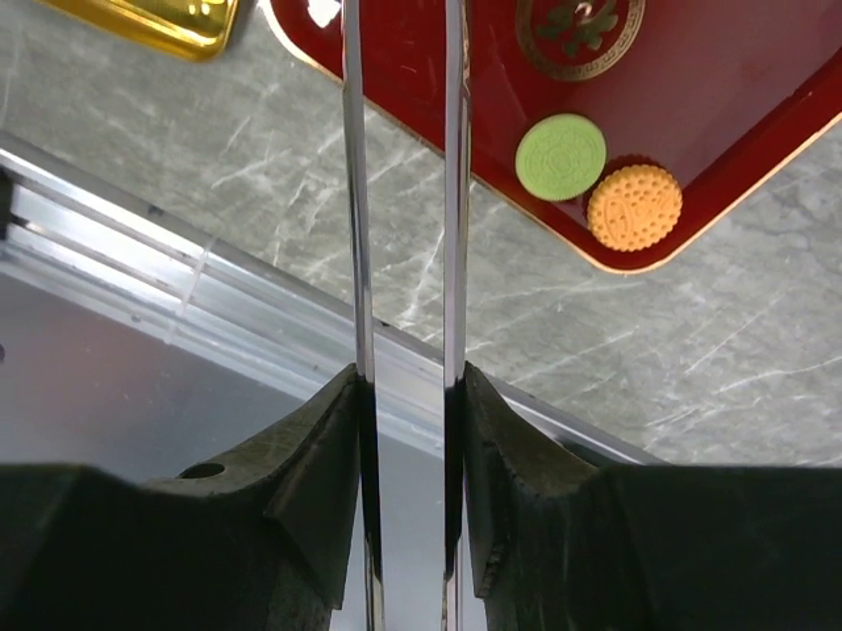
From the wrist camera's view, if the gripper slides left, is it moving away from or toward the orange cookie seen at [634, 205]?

away from

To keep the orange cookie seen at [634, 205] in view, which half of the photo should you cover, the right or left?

left

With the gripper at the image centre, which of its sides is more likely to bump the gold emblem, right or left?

right

